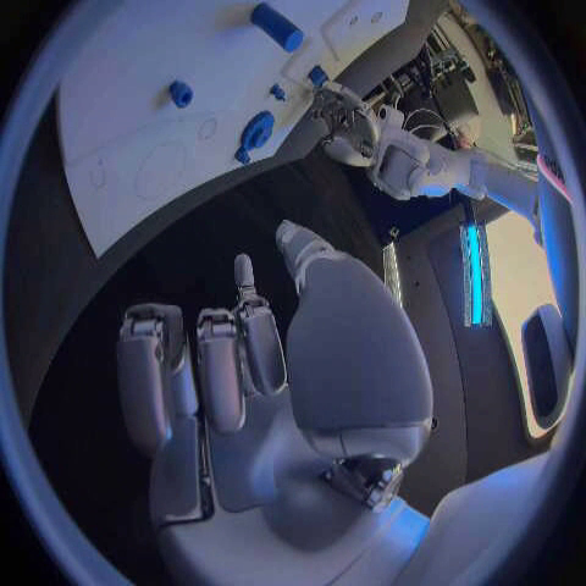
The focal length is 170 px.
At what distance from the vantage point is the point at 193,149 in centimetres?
14.4

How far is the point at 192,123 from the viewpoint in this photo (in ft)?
0.366

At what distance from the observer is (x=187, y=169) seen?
163 mm

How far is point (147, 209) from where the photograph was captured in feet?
0.481

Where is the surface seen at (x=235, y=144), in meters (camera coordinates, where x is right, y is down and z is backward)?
(-0.081, -0.179, -0.203)

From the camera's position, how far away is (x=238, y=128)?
177 mm

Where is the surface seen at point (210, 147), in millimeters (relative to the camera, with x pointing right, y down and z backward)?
(-100, -149, -166)

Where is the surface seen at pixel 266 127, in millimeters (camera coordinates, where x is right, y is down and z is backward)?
(-33, -201, -201)

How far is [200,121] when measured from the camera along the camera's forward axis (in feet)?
0.385

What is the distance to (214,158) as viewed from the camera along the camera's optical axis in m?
0.191

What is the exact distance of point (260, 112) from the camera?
0.586ft

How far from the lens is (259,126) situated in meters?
0.189
